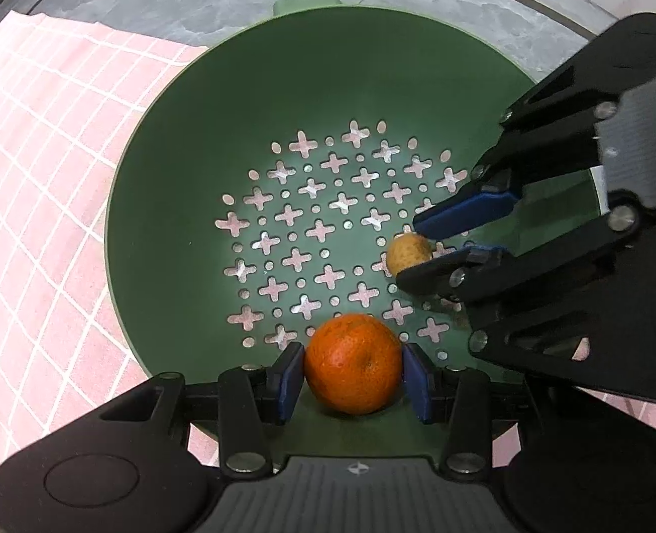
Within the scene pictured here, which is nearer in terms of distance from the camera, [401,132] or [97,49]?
[401,132]

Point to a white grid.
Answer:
(29, 190)

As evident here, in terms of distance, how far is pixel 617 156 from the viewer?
0.222 feet

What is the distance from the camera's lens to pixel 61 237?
0.211 meters

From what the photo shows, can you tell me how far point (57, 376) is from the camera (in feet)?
0.624

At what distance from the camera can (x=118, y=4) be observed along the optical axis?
0.860m

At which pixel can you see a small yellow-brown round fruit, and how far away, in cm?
[406,252], 16.1 cm

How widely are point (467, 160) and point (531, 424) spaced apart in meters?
0.142

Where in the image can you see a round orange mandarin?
[352, 363]

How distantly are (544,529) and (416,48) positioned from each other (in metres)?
0.181

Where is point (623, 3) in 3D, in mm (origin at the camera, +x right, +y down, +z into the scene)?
(891, -829, 657)

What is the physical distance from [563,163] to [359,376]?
0.102 m

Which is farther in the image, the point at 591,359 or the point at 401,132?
the point at 401,132

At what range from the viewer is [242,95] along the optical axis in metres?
0.166

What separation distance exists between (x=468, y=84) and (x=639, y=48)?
0.297ft

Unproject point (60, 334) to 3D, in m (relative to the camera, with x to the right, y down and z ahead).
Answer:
(-0.176, 0.044, 0.196)

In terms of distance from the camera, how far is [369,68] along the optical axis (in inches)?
6.63

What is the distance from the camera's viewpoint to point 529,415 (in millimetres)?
77

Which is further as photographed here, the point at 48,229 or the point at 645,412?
the point at 48,229

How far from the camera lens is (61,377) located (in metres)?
0.190
